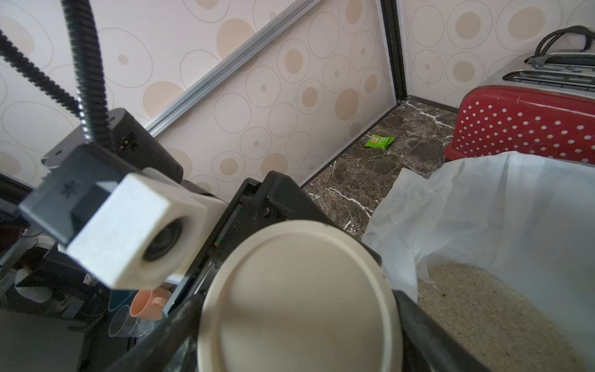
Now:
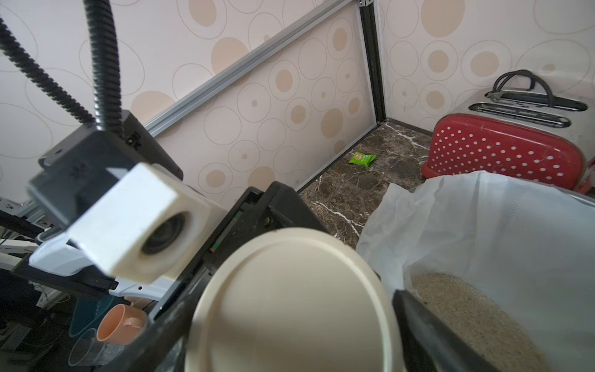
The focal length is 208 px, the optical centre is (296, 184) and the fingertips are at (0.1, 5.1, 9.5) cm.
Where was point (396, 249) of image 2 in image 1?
[408, 240]
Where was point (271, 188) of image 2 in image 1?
[268, 179]
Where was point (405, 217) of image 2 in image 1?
[418, 205]
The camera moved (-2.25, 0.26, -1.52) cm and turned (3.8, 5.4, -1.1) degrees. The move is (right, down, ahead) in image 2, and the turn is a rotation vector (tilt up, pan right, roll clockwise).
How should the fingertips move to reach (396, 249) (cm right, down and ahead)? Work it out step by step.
Same point in image 1: (408, 240)
Lens distortion: small, but non-square pixels can throw off triangulation
Depth ≈ 27.8 cm
Right of the camera ≈ 13.4 cm
Down from the camera ≈ 8.0 cm
Offset = (right, down, depth) - fingertips = (13.4, 8.0, 27.8) - (0.1, 5.1, 9.5) = (13.3, 2.9, 18.3) cm
Between the fingers? no
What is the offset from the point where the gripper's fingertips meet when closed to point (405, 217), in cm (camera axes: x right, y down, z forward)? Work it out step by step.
Same point in image 1: (418, 205)
Lens distortion: small
Corrected for the turn = (418, 205) rotated by (-3.8, -5.4, 1.1) degrees = (393, 220)
Parallax in x = 393 - 405 = -12 px
Pixels from centre = 393 - 296 = 97 px
Depth = (focal length · move right - pixels from centre · move ahead) / parallax = (208 · (-2.25) - 97 · (-1.52)) / (-12) = (-468 - (-147.44)) / (-12) = -320.56 / (-12) = 26.7 cm
Right of the camera ≈ 14.0 cm
Down from the camera ≈ 3.9 cm
Offset = (right, down, depth) - fingertips = (14.0, 3.9, 26.7) - (0.1, 5.1, 9.5) = (13.9, -1.2, 17.2) cm
Between the fingers? no
